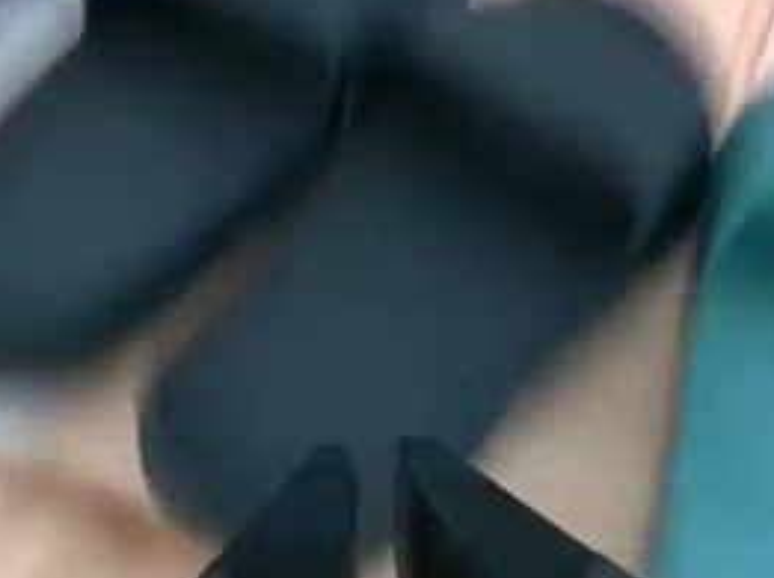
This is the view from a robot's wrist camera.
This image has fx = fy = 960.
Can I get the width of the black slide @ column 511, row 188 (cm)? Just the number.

7.6

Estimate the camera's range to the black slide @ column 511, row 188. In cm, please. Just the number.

26.4

